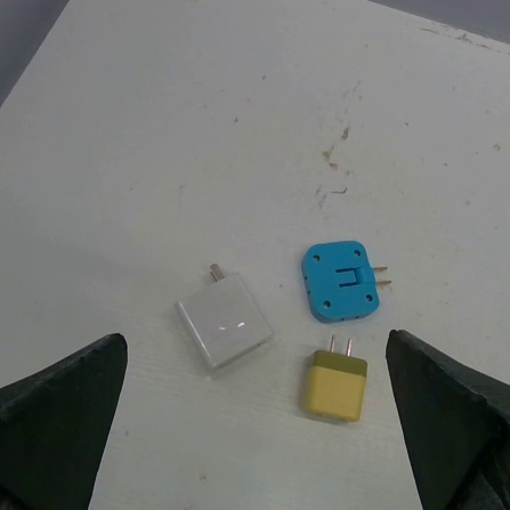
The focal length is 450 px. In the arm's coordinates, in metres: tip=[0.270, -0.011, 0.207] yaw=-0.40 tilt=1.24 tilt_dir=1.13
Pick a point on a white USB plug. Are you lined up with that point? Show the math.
White USB plug: at (223, 317)
Where the gripper would land if lowered straight down: (235, 400)
Error right in the image: about -0.012 m
Error up in the image: about 0.055 m
Image right, in the arm's axes = (cos(yaw), sin(yaw)) = (cos(-0.40), sin(-0.40)) = (0.921, -0.389)
Image up, in the arm's axes = (-sin(yaw), cos(yaw)) = (0.389, 0.921)
Move = error right * image right + error up * image up = -0.012 * (0.921, -0.389) + 0.055 * (0.389, 0.921) = (0.010, 0.055) m
Goal = tip + move = (0.270, -0.011) + (0.010, 0.055) = (0.280, 0.044) m
Length of the move = sqrt(0.010^2 + 0.055^2) = 0.056 m
Lined up (within 0.02 m)? 0.056 >= 0.02, so no
